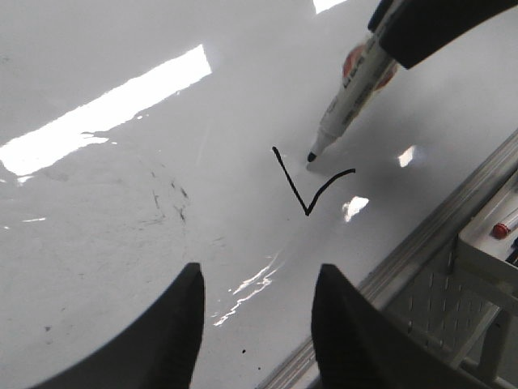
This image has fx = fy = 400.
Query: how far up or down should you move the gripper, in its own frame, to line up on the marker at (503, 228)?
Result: Move the gripper 140 mm down.
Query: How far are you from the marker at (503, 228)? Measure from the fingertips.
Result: Distance is 436 mm.
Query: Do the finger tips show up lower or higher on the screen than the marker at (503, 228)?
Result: In the image, the finger tips appear lower than the marker at (503, 228).
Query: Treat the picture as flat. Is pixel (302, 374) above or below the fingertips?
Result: Pixel (302, 374) appears below the fingertips in the picture.
